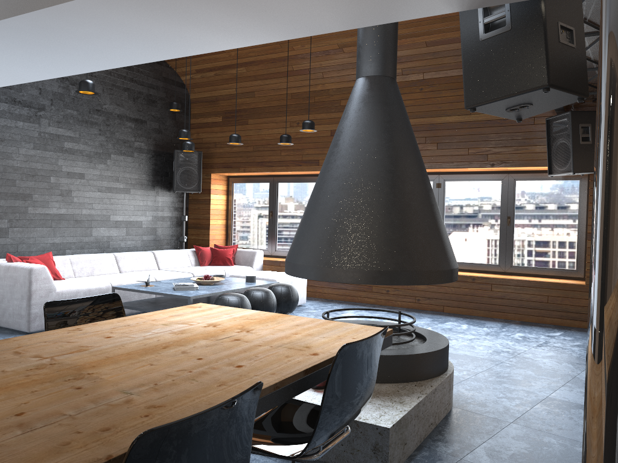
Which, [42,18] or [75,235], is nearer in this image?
[42,18]

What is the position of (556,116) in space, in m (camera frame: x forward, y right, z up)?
(6.10, 2.82, 1.30)

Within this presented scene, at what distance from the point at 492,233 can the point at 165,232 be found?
5.26 meters

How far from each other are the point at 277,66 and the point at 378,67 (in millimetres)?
5024

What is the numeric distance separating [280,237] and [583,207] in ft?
15.2

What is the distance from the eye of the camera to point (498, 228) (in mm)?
7378

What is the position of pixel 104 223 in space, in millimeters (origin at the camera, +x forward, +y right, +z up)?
(7996, -3061, 96)

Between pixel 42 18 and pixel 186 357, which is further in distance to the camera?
pixel 42 18

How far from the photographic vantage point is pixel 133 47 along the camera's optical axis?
3.27 metres

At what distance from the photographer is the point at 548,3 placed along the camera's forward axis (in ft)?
7.98

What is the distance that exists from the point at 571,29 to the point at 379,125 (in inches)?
49.4

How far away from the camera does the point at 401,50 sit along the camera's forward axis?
7327 mm

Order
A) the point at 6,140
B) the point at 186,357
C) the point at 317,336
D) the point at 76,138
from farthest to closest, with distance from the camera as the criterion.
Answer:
the point at 76,138
the point at 6,140
the point at 317,336
the point at 186,357

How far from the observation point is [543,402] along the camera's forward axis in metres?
3.72

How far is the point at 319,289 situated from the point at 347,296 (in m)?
0.48

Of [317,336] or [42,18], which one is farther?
[42,18]

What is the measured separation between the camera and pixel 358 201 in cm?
333

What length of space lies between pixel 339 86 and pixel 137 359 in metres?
6.78

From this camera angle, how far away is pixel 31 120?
22.8ft

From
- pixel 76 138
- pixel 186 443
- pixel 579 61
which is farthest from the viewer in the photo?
pixel 76 138

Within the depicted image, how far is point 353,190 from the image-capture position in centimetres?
336

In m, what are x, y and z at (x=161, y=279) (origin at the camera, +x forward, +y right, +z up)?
(6.77, -1.87, -0.62)

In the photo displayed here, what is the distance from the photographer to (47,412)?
1.36 metres
